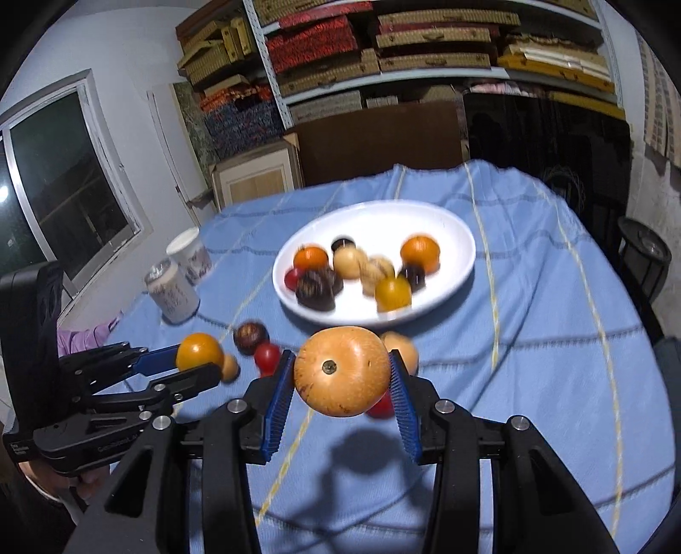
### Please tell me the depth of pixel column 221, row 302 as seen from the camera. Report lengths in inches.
14.8 in from the camera.

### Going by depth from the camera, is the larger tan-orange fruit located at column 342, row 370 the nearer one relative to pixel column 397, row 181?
Yes.

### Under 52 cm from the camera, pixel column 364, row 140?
No.

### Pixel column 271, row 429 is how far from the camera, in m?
Roughly 0.068 m from the viewpoint.

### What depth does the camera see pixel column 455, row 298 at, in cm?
It's roughly 27.4 cm from the lens.

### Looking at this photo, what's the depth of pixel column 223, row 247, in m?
About 0.527 m from the camera.

